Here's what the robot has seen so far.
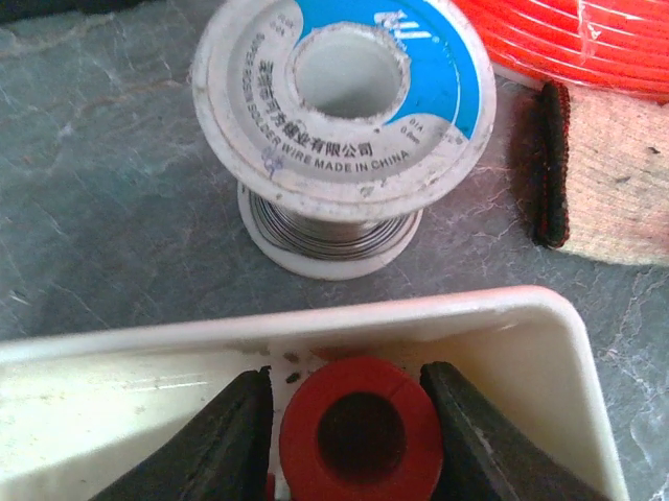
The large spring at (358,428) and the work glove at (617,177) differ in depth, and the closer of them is the large spring.
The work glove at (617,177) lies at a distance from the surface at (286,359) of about 12.8 centimetres.
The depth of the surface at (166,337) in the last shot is 6.2 centimetres.
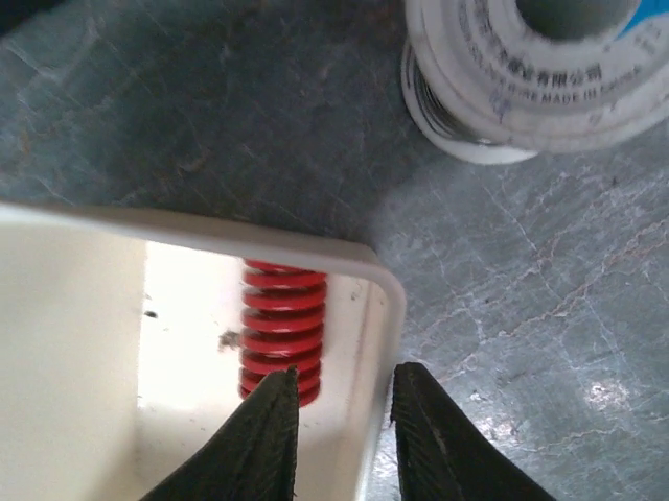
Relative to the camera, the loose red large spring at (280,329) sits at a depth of 13.8 centimetres.
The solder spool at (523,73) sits 8.5 centimetres from the camera.
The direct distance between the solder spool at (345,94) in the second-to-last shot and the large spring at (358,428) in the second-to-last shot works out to 7.4 centimetres.
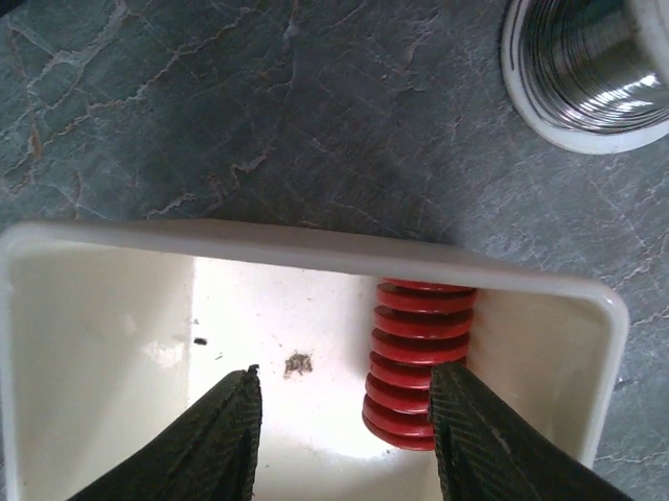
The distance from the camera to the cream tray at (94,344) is 9.7 centimetres.
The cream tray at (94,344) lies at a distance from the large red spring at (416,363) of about 8.3 centimetres.
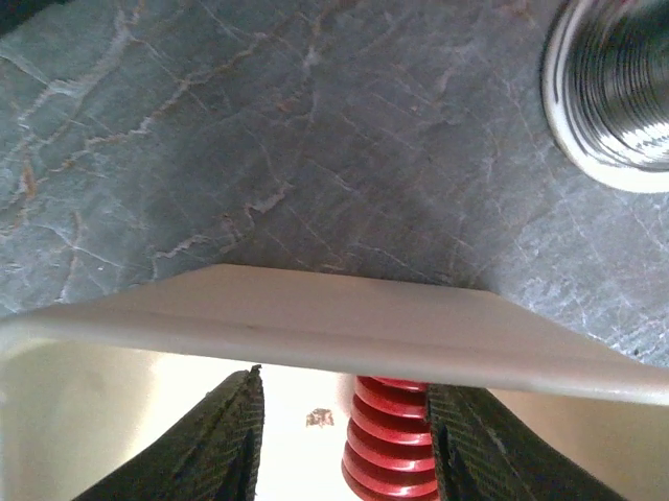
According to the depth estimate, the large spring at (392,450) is 11.1 centimetres from the camera.
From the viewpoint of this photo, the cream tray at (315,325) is 6.5 centimetres away.
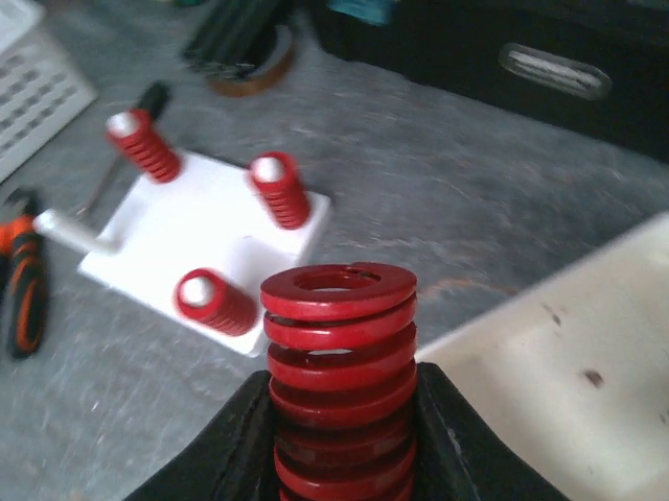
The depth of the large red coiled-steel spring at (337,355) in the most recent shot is 7.9 centimetres.
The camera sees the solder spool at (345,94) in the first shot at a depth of 8.6 centimetres.
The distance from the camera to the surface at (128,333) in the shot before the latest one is 5.9 centimetres.
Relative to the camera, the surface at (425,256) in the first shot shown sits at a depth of 14.0 centimetres.
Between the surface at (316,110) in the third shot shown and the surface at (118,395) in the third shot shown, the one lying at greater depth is the surface at (316,110) in the third shot shown.
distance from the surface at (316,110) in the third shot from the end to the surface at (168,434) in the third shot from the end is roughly 10.4 centimetres
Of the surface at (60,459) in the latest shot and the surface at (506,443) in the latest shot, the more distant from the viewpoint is the surface at (60,459) in the latest shot.
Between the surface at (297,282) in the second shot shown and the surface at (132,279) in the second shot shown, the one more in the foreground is the surface at (297,282) in the second shot shown.
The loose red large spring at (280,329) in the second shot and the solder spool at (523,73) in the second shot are 9.9 centimetres apart.
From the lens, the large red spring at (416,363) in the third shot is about 11.8 centimetres away.
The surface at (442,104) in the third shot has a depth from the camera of 13.1 centimetres.
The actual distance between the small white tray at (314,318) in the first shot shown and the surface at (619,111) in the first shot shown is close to 14.5 centimetres.
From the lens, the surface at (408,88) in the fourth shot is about 11.8 centimetres away.
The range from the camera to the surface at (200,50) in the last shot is 34.9 centimetres.
